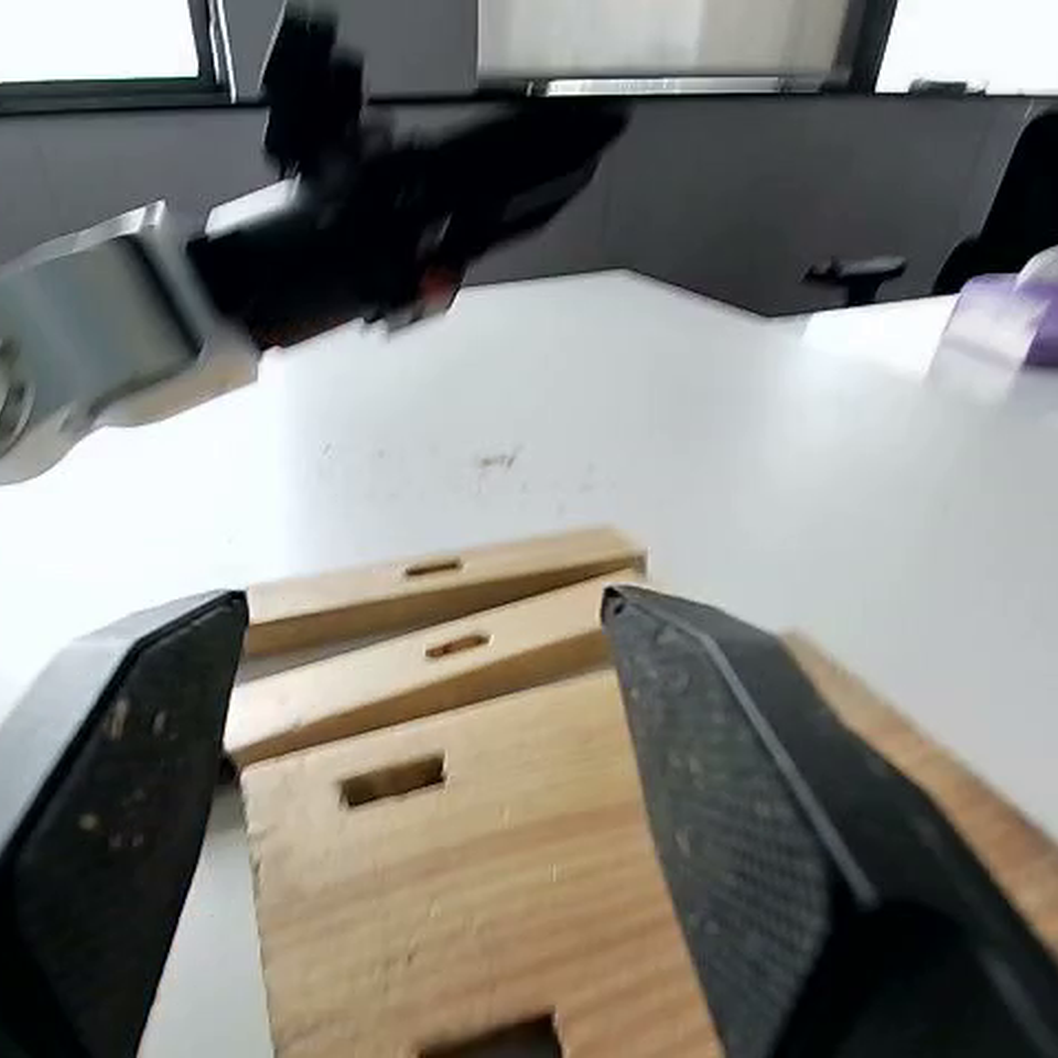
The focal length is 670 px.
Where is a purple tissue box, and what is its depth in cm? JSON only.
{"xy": [1045, 325], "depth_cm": 58.9}
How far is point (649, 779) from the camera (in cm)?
8.7
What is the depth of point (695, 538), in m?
0.388
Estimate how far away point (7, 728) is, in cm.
6.5
